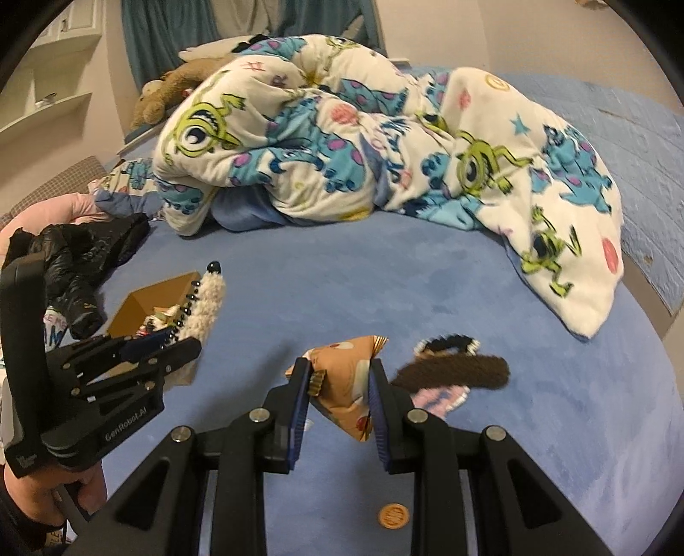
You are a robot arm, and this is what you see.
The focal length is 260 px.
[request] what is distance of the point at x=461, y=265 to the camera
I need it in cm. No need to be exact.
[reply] The depth is 40 centimetres.
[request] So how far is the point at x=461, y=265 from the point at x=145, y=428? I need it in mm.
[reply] About 555 millimetres.
